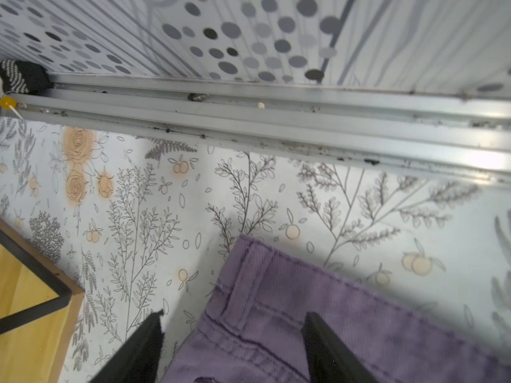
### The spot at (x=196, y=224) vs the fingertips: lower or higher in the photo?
higher

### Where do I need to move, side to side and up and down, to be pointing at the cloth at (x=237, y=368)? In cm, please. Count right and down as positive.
0.2, 5.9

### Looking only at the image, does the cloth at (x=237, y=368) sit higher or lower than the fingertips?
lower

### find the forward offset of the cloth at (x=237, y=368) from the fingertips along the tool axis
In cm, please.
1.5

